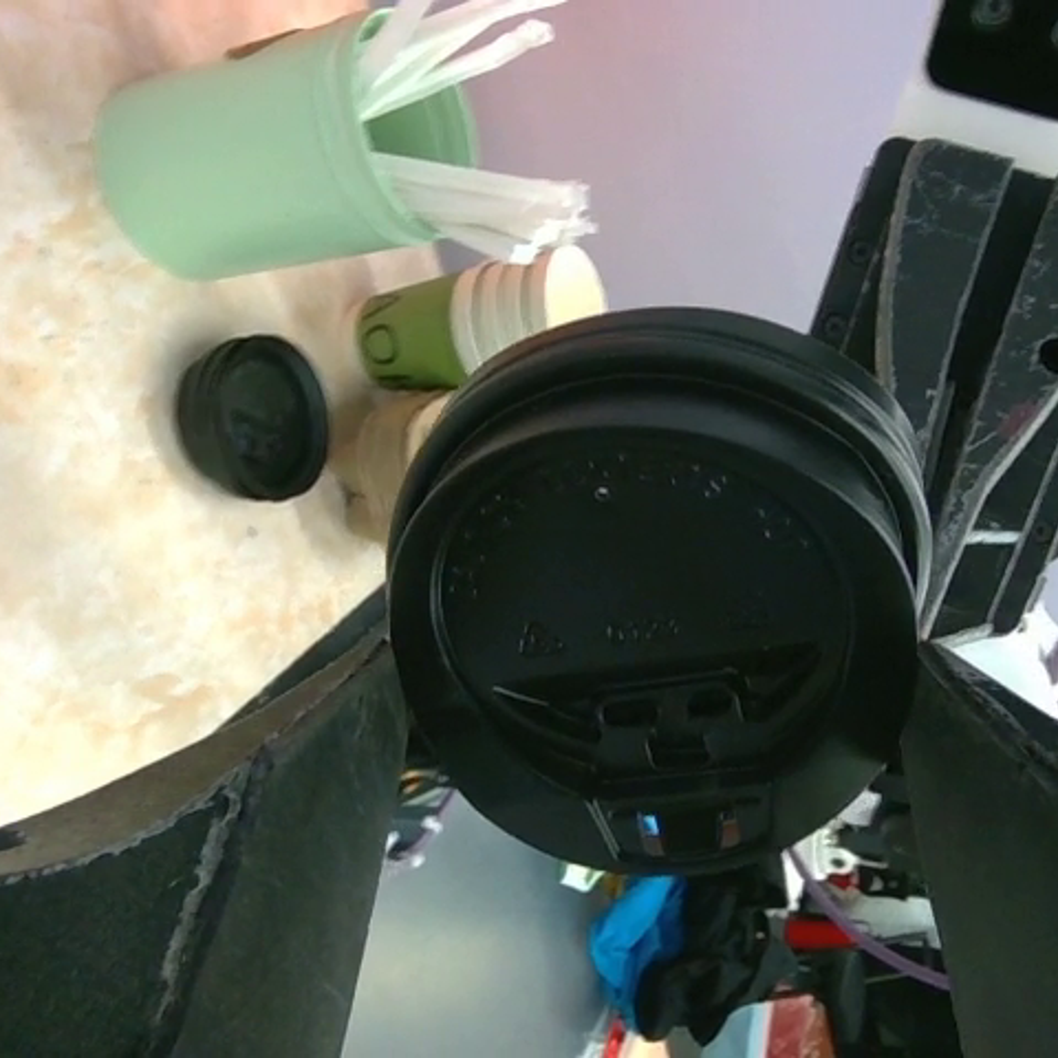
Scanning the photo from top to bottom, which of the green cup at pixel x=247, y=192 or the black lid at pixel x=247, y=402 would you reach first?
(A) the green cup
(B) the black lid
Answer:
A
Once the photo is flipped top to bottom, which side of the frame holds the green cup, left or right?
(A) right
(B) left
Answer:
B
Compared with the left side of the image, does the right side show more or less of the green cup?
(A) less
(B) more
Answer:
A
Would panning the wrist camera slightly left bring the black lid nearer the image centre?
(A) yes
(B) no
Answer:
A
